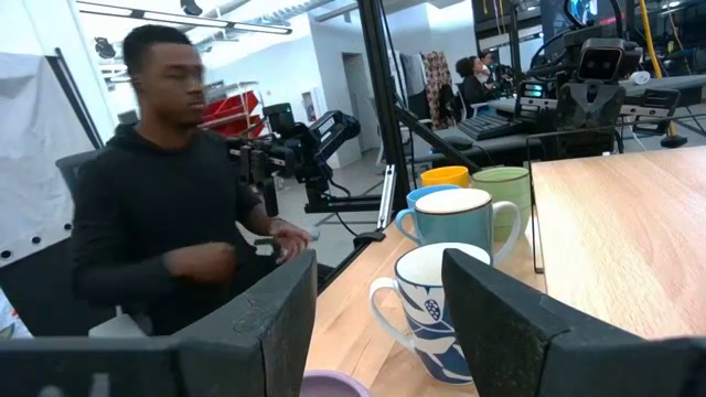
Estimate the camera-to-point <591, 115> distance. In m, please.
0.44 m.
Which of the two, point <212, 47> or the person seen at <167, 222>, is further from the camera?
Point <212, 47>.
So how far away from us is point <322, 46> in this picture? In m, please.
5.07 m.
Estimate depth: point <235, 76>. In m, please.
4.86 m.
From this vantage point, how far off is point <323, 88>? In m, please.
5.13 m.
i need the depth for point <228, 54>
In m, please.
4.80 m.
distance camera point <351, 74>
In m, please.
5.42 m.
